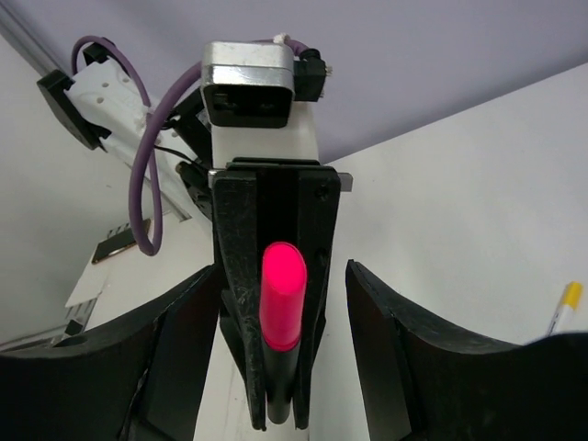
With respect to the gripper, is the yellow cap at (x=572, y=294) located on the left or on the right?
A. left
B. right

B.

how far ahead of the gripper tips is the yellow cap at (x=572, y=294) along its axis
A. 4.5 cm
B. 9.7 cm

B.

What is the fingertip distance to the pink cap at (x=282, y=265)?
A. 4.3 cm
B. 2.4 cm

B.

